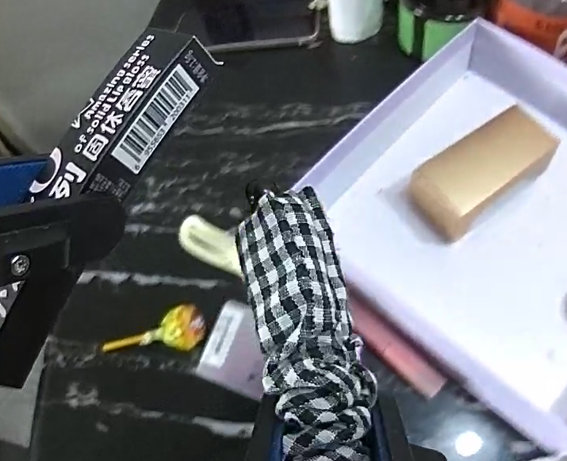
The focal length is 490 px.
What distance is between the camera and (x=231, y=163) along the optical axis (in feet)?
1.235

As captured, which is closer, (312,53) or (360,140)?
(360,140)

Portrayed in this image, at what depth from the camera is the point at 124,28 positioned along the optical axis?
635 millimetres

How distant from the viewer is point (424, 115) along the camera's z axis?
0.360 m

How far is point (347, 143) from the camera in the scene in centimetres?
30.3

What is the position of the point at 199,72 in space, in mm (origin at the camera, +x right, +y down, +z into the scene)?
(-25, -47, 139)

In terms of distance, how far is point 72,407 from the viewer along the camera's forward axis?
308 mm

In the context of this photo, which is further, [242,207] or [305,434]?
[242,207]

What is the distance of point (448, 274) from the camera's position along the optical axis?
30.2cm

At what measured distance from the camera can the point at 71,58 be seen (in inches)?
27.11

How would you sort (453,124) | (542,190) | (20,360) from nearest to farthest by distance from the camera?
1. (20,360)
2. (542,190)
3. (453,124)

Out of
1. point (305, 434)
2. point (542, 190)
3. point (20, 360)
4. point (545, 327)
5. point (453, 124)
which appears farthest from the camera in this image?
point (453, 124)

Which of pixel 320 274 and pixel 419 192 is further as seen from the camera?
pixel 419 192

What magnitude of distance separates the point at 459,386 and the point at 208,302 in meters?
0.173

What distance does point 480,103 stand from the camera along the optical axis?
0.360m

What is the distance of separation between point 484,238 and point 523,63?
14.5 centimetres

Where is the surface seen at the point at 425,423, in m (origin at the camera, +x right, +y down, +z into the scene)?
(0.084, 0.114, 0.265)

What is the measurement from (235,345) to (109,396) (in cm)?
10.2

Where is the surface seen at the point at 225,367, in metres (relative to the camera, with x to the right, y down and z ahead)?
(-0.036, 0.082, 0.287)

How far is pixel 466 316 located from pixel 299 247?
21.2cm

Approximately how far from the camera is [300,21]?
0.435m

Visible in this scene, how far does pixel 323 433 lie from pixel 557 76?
33.0 cm

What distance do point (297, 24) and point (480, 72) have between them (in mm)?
173
